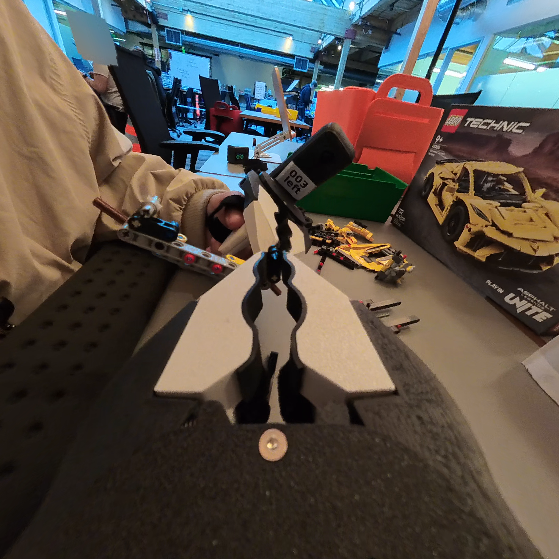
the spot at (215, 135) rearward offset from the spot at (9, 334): 1267mm.
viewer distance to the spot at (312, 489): 44mm.
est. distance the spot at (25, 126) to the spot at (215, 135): 1441mm.
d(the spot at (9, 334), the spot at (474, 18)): 7131mm.
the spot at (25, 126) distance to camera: 233mm.
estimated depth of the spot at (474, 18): 4234mm.
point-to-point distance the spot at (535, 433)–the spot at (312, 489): 313mm.
